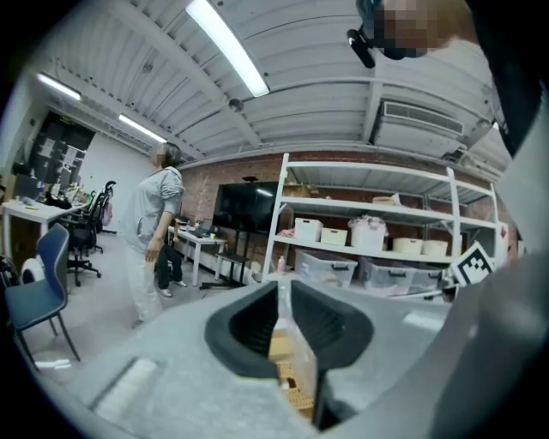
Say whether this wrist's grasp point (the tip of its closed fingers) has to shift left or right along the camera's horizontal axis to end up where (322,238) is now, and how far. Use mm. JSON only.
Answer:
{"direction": "right", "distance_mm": 397}

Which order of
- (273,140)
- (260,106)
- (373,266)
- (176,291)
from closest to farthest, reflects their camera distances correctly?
1. (373,266)
2. (176,291)
3. (260,106)
4. (273,140)

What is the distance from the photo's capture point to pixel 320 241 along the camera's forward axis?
4.452ft

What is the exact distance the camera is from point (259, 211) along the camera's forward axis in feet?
5.377

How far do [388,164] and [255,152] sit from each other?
2.301m

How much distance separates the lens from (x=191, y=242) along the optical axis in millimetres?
2574

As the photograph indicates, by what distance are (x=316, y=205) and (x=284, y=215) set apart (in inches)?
29.27

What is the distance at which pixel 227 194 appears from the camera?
1895 mm

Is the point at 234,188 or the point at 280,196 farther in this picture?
the point at 234,188

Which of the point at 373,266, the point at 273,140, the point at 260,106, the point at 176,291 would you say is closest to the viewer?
the point at 373,266

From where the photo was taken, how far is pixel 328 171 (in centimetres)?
139.2

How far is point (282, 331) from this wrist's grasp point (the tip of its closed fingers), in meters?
0.481

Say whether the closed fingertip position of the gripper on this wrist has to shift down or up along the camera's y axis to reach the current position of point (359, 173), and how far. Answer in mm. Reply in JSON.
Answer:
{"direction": "up", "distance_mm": 562}

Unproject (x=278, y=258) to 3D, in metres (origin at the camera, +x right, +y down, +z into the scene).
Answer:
(-0.031, 0.609, 1.910)

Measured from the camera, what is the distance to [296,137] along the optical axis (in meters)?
2.231

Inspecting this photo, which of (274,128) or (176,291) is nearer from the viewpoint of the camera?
(176,291)

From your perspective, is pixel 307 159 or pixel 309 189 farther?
pixel 307 159

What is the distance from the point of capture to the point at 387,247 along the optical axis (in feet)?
3.989

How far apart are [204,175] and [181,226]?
4.709 feet

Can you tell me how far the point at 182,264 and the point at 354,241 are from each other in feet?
9.895

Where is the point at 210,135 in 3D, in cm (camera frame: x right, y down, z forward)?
(-152.4, -182.6, 233.9)

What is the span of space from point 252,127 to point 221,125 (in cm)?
62.8

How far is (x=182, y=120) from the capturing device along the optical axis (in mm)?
1809

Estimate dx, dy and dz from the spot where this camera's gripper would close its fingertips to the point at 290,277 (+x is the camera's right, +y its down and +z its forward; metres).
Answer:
(0.096, 0.569, 1.182)

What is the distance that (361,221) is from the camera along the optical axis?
109.9 cm

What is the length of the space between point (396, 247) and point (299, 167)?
54.48 inches

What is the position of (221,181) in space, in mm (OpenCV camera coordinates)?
(-1273, -808, 2611)
